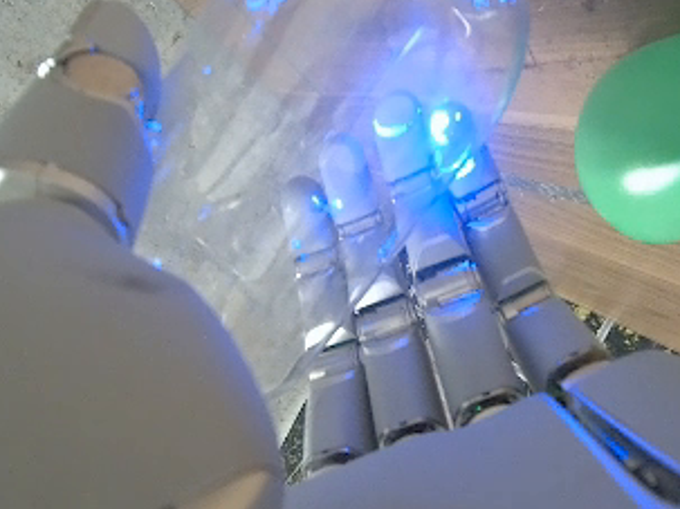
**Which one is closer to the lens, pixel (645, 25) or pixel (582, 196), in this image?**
Pixel (645, 25)

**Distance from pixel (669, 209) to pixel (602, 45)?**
0.090 meters

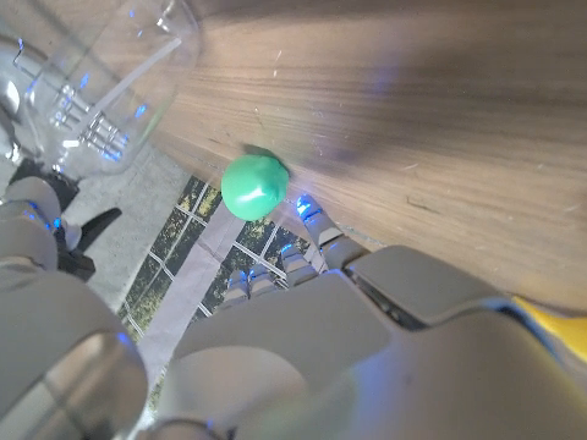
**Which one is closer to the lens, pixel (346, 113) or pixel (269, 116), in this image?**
Pixel (346, 113)

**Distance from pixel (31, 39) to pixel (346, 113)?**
0.798 meters

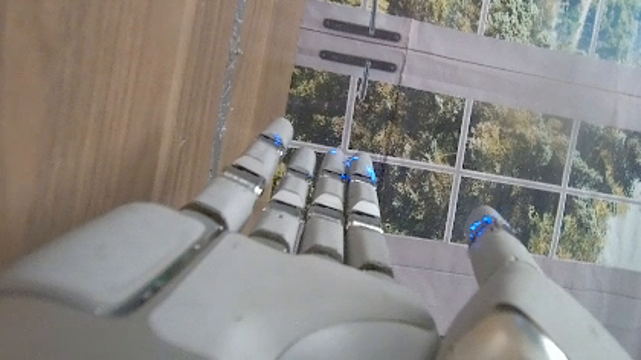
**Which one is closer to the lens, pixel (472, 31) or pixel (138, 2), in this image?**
Pixel (138, 2)

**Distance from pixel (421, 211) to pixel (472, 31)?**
0.286 meters

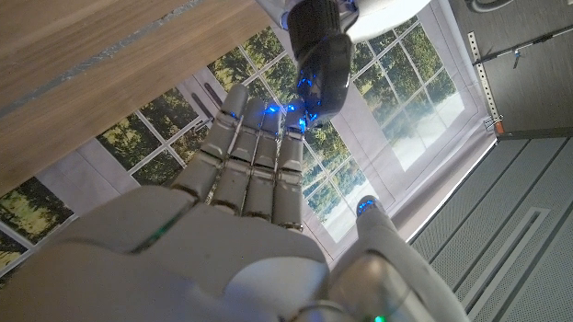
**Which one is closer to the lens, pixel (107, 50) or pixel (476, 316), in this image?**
Pixel (107, 50)

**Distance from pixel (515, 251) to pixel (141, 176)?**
1.826 meters

